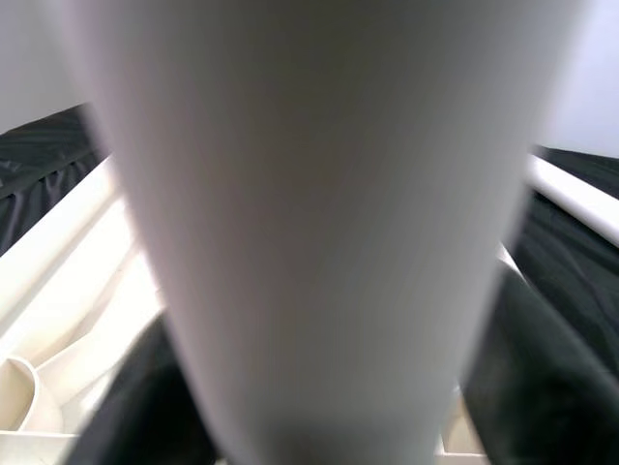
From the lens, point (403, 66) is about 41 mm away.
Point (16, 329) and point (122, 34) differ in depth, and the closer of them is point (122, 34).
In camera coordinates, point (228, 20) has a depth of 44 mm.
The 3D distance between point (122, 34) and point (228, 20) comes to 17 mm.
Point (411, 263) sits 51 mm from the camera.
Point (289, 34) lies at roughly 42 mm from the camera.
